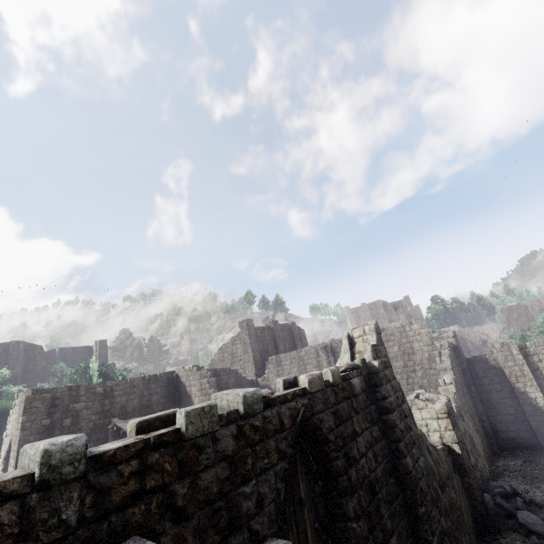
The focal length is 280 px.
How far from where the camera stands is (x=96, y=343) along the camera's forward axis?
43252mm

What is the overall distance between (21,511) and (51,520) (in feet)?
0.83

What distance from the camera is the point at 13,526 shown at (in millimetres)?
2242

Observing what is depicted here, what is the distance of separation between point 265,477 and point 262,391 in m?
1.25

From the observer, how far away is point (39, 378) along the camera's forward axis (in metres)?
34.2

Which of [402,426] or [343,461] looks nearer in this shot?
[343,461]

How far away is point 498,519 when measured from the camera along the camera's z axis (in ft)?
34.5

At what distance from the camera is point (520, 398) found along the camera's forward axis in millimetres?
18114

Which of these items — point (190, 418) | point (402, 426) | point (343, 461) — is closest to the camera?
point (190, 418)

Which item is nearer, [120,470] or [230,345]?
[120,470]

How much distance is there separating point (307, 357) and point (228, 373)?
330 inches

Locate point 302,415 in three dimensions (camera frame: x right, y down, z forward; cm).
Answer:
(58, 278, 539)

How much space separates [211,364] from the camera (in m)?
36.2

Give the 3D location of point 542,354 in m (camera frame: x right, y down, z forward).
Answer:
(17.67, 5.49, 18.42)

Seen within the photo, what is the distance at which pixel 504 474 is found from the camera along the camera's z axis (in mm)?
14494

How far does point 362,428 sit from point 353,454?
86 centimetres

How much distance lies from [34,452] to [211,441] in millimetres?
1918

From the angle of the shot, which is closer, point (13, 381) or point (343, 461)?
point (343, 461)

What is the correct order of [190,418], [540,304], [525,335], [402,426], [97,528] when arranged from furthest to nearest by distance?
1. [540,304]
2. [525,335]
3. [402,426]
4. [190,418]
5. [97,528]

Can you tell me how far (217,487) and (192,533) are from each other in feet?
1.64

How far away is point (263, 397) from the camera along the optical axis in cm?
490

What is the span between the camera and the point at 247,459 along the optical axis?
4.11 meters

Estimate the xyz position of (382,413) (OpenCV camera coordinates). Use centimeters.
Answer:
(313, 403, 793)
